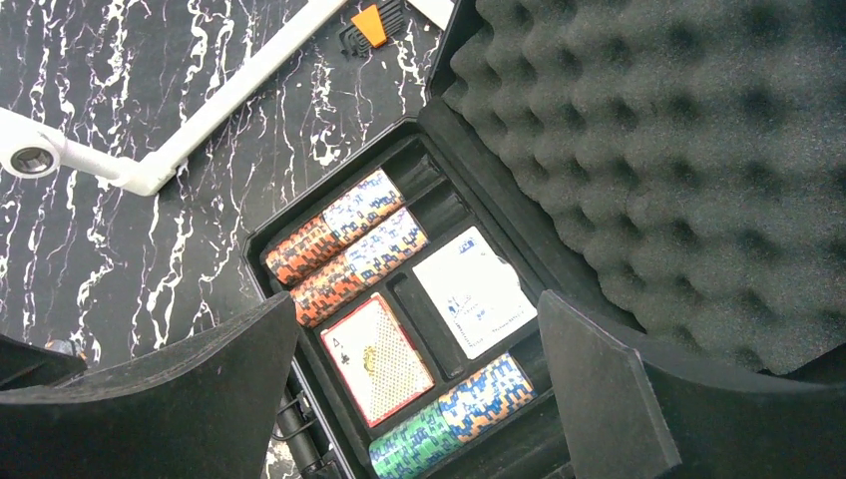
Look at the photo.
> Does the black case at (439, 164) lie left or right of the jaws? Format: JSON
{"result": "right"}
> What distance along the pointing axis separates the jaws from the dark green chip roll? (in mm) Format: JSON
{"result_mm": 12}
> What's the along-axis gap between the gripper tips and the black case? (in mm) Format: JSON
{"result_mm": 212}
